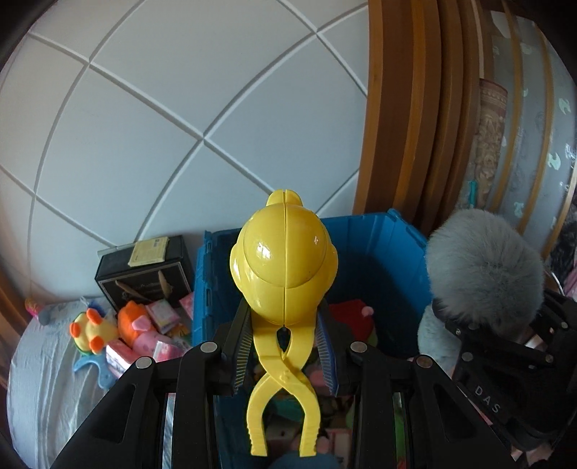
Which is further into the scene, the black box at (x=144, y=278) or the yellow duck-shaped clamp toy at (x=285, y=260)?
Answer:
the black box
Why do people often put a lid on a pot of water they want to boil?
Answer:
The lid traps heat, so the water boils faster.
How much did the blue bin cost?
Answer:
Can't tell from the photo
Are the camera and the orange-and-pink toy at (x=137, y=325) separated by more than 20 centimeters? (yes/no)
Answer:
yes
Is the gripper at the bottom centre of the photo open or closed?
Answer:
It is open, with its black jaws apart on either side of the yellow object.
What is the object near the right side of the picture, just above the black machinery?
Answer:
A fuzzy grey plush-like item
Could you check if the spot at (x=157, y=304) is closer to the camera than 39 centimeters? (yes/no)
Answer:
no
